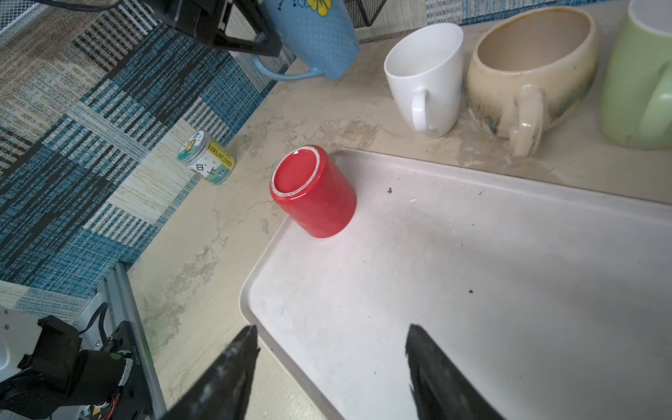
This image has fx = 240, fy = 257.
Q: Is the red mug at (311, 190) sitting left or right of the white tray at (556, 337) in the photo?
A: left
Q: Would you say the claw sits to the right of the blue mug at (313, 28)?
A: yes
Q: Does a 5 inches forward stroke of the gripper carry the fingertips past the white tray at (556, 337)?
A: yes
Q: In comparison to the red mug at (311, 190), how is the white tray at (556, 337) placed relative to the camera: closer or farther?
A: closer
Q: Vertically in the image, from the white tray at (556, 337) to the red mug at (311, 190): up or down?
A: up
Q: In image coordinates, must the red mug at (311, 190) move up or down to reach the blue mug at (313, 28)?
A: up
